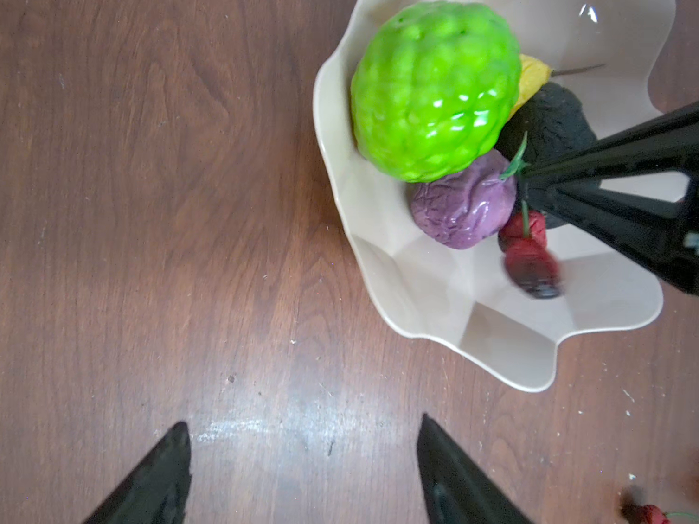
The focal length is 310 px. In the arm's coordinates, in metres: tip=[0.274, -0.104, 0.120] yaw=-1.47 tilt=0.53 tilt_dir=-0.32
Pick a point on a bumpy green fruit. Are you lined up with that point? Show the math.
Bumpy green fruit: pixel (439, 70)
Spot straight below the gripper: (264, 341)
Offset right in the image: about 0.062 m
Offset up in the image: about 0.121 m
Image right, in the arm's axes = (cos(yaw), sin(yaw)) = (cos(-1.47), sin(-1.47)) = (0.101, -0.995)
Image up, in the arm's axes = (-sin(yaw), cos(yaw)) = (0.995, 0.101)
Move = offset right * image right + offset up * image up = 0.062 * (0.101, -0.995) + 0.121 * (0.995, 0.101) = (0.127, -0.049) m
Goal = tip + move = (0.274, -0.104) + (0.127, -0.049) = (0.401, -0.153) m
Length of the move = sqrt(0.127^2 + (-0.049)^2) = 0.136 m
Lined up (within 0.02 m)? 0.136 >= 0.02, so no
